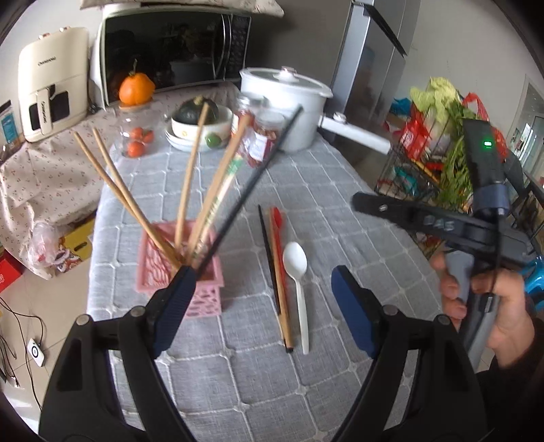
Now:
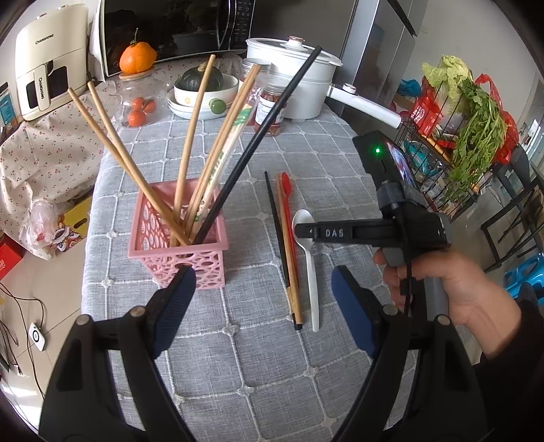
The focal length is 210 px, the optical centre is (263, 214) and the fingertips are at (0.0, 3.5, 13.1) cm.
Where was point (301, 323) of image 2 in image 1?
[292, 347]
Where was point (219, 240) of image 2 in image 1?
[215, 277]
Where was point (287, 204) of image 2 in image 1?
[278, 237]
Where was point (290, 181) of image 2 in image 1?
[281, 214]
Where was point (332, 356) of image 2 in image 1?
[322, 375]
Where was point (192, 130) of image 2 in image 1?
[191, 169]
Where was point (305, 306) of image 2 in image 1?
[295, 331]
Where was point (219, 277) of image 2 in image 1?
[216, 307]
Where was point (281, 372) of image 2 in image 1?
[274, 391]
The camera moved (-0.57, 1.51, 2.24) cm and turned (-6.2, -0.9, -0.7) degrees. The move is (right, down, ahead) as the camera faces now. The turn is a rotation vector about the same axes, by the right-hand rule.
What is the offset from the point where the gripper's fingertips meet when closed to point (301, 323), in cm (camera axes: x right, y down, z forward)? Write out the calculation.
Same point in image 1: (292, 347)
Lens distortion: too large to triangulate
Depth by eye ≈ 20.2 cm
Right of the camera ≈ 4.1 cm
Down from the camera ≈ 11.8 cm
From the fingertips = (right, down, depth) - fingertips = (4.1, 11.8, 20.2) - (0.0, 3.5, 13.1) = (4.1, 8.3, 7.1) cm
Between the fingers? no
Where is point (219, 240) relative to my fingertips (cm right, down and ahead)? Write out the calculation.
Same point in image 1: (215, 277)
Lens distortion: too large to triangulate
Depth by eye ≈ 15.0 cm
Right of the camera = (x - centre x) · depth / focal length = (219 - 263) · 15.0 / 210 = -3.1 cm
Down from the camera = (y - centre y) · depth / focal length = (240 - 214) · 15.0 / 210 = 1.9 cm
From the fingertips = (right, down, depth) - fingertips = (-3.1, 1.9, 15.0) - (0.0, 3.5, 13.1) = (-3.1, -1.6, 1.9) cm
Between the fingers? no
